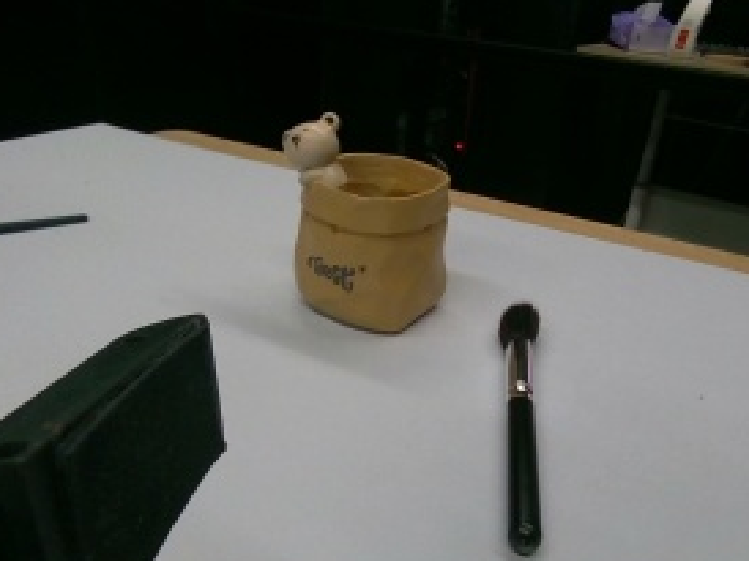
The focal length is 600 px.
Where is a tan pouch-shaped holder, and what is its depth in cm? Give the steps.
Position in the image: (370, 242)
Edges: (299, 238), (441, 247)
Size in pixels = √((441 - 299)² + (247 - 238)²) = 142 px
True size ≈ 7.5 cm
Distance = focal length · true size / size in pixels = 600 · 7.5 / 142 = 31.7 cm
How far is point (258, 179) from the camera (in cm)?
53.1
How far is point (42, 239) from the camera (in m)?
0.396
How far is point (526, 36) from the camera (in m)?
1.634
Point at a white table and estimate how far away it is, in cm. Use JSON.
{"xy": [329, 529], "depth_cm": 20.8}
